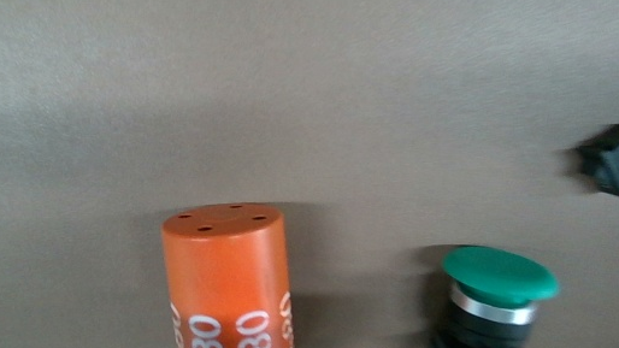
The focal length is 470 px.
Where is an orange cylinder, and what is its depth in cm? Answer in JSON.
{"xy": [224, 248], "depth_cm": 15.6}
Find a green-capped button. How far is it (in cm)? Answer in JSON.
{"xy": [502, 278], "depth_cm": 16.9}
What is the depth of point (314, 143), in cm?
18.6
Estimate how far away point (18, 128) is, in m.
0.194
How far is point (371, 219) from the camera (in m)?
0.190
